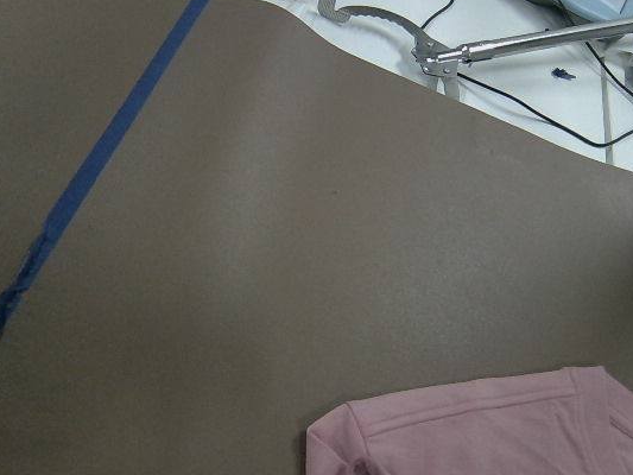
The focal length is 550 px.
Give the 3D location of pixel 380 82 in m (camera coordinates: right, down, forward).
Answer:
(0.043, -0.104, 0.369)

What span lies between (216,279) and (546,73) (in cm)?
50.6

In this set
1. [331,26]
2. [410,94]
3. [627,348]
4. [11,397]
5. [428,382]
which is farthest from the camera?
[331,26]

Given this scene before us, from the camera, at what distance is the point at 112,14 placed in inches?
12.84

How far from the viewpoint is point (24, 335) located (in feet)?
0.747

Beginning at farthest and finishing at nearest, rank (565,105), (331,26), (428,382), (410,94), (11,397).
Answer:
(565,105), (331,26), (410,94), (428,382), (11,397)

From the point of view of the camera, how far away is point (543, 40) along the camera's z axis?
0.578 meters

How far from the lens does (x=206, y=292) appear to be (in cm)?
26.0

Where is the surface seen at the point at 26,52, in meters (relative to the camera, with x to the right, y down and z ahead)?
(-0.156, -0.099, 0.295)

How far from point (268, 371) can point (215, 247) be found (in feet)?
0.217

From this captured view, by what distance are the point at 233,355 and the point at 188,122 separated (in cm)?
13.3

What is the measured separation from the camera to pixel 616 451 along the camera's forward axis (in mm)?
287

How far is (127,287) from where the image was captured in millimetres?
250

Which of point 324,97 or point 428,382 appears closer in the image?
point 428,382

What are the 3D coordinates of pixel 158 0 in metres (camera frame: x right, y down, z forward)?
(-0.099, -0.148, 0.343)

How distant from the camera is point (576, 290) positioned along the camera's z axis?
33.3 cm

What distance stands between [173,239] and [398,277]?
0.391ft

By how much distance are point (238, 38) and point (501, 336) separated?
23.9 cm

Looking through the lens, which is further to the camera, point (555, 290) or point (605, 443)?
point (555, 290)

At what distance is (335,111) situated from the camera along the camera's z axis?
0.343 m

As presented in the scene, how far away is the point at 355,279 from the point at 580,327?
0.454ft

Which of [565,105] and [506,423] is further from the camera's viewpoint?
[565,105]

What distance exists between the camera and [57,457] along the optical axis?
0.211 metres
